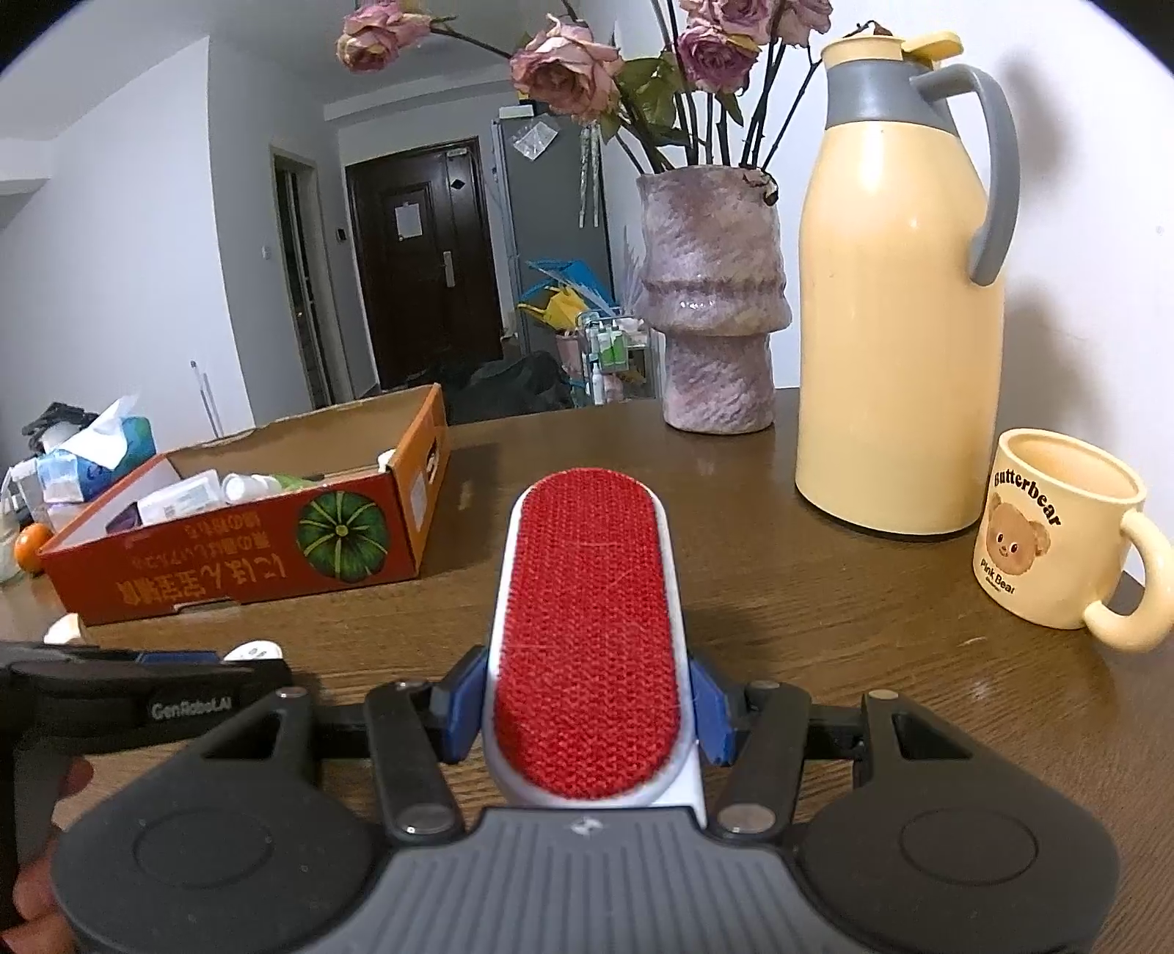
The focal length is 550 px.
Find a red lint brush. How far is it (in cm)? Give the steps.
Pixel: (587, 630)
Edges: (490, 637), (685, 637)
Size in the image = 685 - 490 = 195 px
Physical size ≈ 4.8 cm
Depth = focal length * physical size / size in the image = 550 * 4.8 / 195 = 13.5 cm
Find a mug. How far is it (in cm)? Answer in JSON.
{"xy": [1057, 539], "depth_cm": 18.4}
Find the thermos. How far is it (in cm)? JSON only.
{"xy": [899, 293], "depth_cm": 23.8}
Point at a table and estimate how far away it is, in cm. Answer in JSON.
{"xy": [843, 630], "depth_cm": 23.5}
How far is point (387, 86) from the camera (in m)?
3.083
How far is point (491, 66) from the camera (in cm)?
314.1
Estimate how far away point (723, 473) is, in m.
0.404
